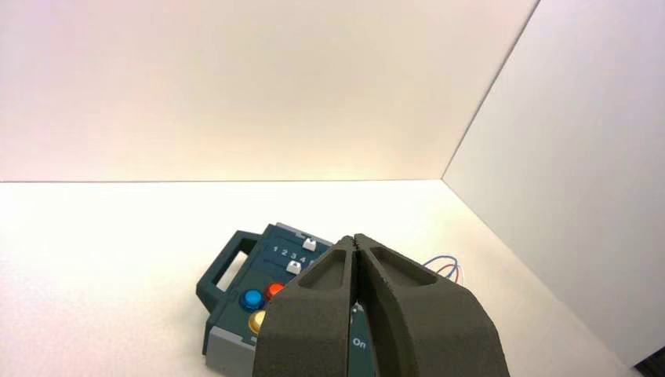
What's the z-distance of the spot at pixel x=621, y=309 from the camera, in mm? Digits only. 648
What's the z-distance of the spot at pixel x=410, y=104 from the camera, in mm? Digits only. 824
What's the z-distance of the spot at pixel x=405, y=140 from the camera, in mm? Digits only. 894
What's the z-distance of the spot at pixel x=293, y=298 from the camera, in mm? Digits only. 82
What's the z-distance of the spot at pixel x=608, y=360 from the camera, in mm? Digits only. 645
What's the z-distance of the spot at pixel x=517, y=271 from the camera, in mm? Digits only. 790
